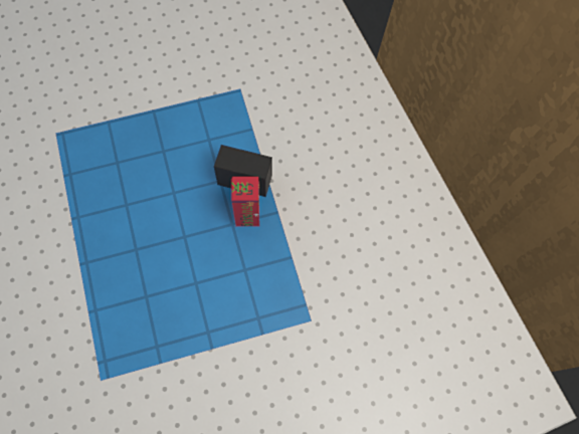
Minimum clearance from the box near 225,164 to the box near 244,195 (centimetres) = 1.2
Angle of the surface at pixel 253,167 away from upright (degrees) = 90
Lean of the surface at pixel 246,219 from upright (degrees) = 0
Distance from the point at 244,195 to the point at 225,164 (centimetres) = 6.4
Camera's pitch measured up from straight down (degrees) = 20
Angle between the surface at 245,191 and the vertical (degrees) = 90
